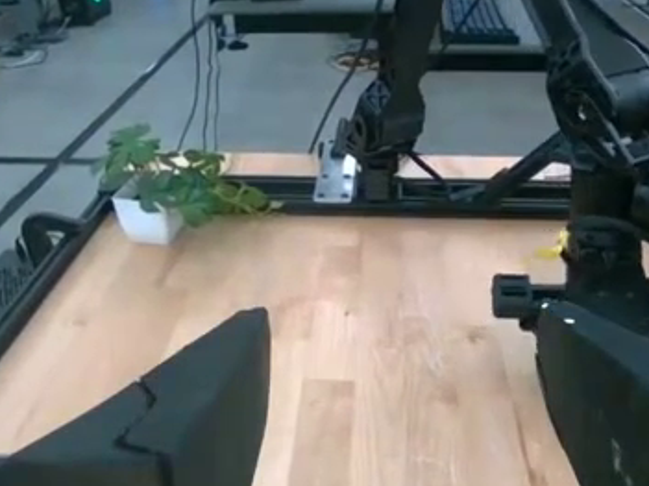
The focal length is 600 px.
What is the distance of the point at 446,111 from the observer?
3.099 meters

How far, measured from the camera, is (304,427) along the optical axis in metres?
0.518

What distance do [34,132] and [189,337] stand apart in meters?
2.918

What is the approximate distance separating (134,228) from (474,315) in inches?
16.30

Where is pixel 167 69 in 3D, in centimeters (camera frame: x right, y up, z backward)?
(-100.1, 111.2, -380.2)

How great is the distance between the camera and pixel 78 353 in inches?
23.55

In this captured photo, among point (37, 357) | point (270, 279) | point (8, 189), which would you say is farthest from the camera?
point (8, 189)

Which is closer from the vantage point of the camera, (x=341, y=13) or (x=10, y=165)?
(x=341, y=13)

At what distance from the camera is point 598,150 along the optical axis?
0.432 metres

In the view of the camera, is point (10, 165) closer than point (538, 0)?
No

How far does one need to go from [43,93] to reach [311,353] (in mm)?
3546

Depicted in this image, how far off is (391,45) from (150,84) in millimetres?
3242

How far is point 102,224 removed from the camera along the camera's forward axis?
0.789 metres

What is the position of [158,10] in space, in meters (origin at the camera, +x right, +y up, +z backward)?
(-1.430, 2.008, -5.095)

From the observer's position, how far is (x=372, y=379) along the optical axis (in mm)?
560

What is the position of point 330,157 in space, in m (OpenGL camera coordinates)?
(0.009, 0.122, -0.852)

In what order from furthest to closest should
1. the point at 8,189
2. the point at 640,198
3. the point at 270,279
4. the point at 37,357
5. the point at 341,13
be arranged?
the point at 8,189, the point at 341,13, the point at 270,279, the point at 37,357, the point at 640,198

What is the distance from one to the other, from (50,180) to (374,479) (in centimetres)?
258.1

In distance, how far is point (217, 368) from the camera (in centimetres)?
8.0

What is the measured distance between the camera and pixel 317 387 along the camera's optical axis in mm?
554

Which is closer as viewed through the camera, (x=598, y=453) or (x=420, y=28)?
(x=598, y=453)

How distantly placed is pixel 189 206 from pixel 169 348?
0.165 meters

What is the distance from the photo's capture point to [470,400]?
0.535m
